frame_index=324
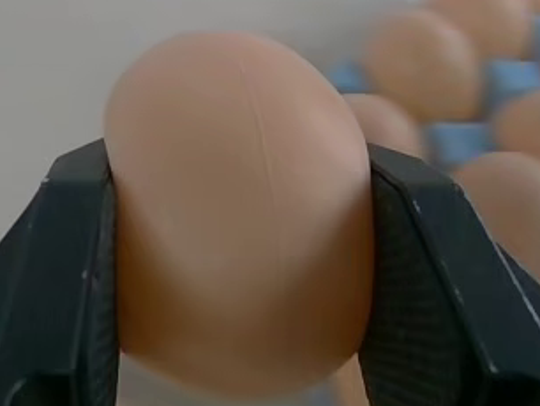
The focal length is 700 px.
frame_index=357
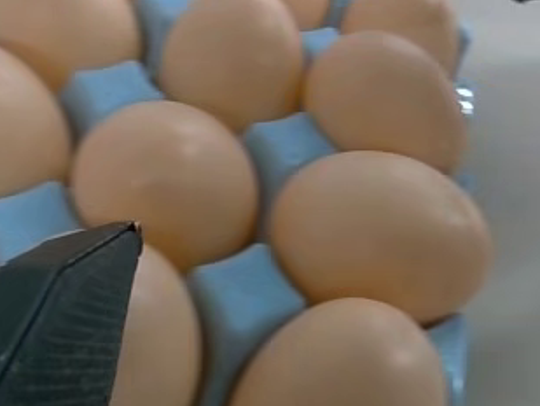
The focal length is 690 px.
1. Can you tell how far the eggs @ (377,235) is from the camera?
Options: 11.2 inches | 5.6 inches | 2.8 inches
5.6 inches
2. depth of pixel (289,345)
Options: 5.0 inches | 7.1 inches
5.0 inches
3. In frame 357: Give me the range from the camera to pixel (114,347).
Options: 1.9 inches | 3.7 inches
3.7 inches
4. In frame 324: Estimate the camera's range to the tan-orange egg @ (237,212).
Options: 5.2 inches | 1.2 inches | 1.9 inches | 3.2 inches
3.2 inches
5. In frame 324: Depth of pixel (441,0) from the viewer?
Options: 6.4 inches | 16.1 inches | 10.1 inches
10.1 inches
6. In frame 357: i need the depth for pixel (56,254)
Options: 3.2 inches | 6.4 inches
3.2 inches
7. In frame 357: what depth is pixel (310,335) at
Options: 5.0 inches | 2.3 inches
5.0 inches
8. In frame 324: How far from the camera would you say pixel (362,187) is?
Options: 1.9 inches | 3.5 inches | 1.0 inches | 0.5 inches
3.5 inches
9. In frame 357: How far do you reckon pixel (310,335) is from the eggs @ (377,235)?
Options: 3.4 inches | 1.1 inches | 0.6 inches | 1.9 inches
1.1 inches
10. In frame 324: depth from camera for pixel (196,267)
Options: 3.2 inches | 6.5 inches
3.2 inches
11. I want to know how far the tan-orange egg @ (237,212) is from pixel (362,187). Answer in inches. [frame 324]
0.7 inches
